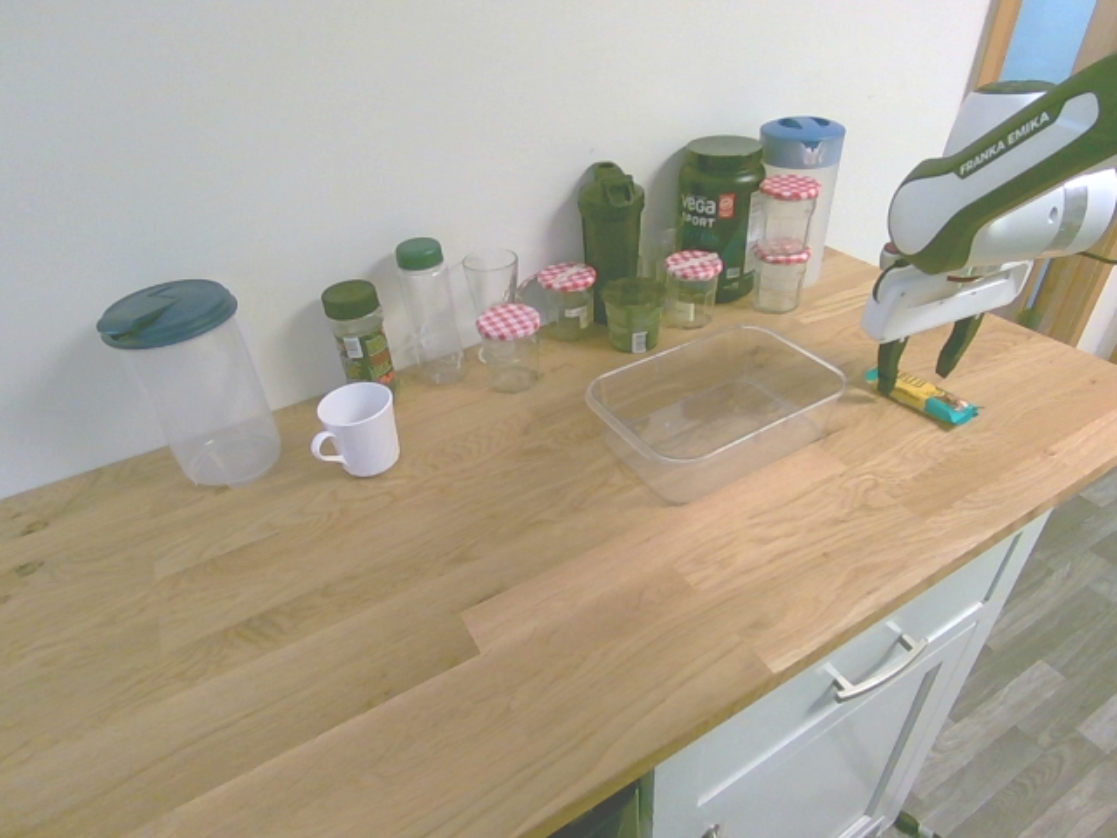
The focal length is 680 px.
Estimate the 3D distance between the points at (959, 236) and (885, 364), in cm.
27.3
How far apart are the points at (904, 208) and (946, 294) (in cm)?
19.8
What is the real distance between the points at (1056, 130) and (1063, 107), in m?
0.01
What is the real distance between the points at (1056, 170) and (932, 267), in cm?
13.9
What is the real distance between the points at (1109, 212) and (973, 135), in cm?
13.4
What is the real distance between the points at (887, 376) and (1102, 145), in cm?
40.7
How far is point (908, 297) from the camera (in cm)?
72.4
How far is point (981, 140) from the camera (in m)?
0.52
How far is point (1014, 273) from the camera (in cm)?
75.9
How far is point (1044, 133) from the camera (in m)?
0.47
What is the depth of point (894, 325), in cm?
74.4
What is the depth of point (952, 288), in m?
0.74
